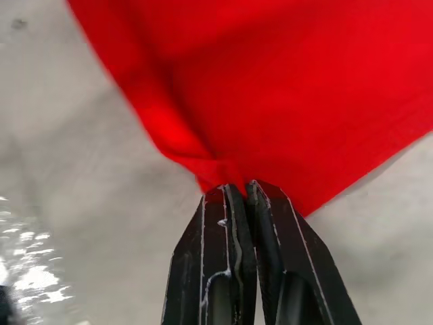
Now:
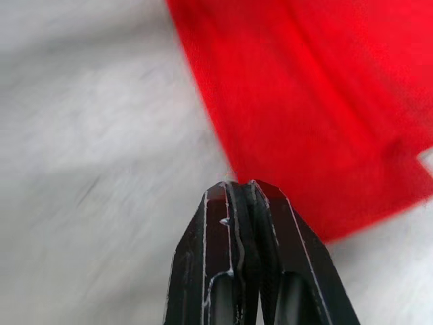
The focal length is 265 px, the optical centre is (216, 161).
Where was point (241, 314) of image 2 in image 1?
on the gripper
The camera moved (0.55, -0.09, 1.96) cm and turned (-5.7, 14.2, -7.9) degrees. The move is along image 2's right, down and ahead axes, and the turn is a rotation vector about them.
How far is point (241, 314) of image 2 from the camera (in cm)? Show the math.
Same point in image 1: it moves with the camera, so can't triangulate
Depth ≈ 6.2 cm
